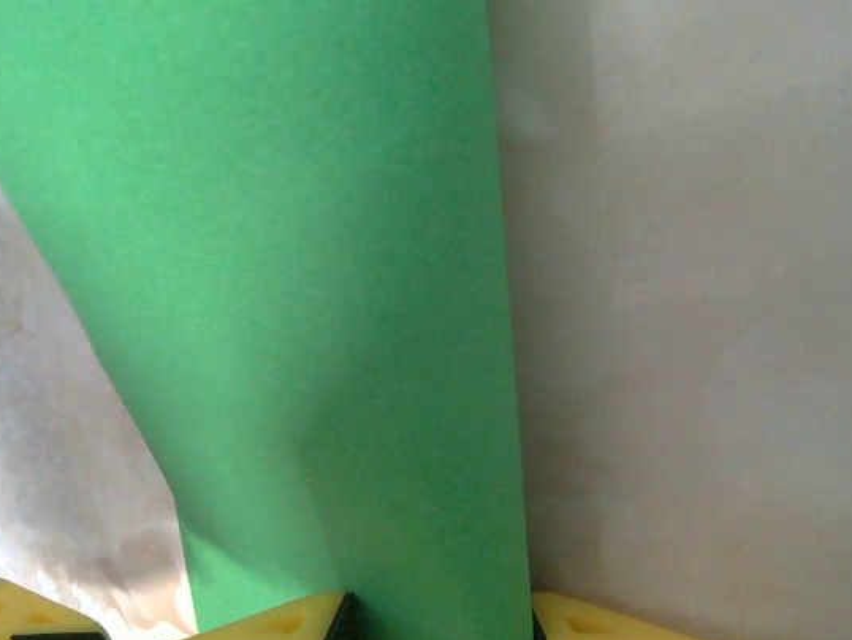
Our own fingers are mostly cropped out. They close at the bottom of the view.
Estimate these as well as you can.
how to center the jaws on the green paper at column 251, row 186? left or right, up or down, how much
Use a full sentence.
Lining the jaws up with the green paper requires a translation of 2.6 cm to the left and 6.0 cm up.
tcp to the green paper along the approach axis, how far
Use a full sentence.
To be level with the green paper, the gripper must still advance 2.3 cm.
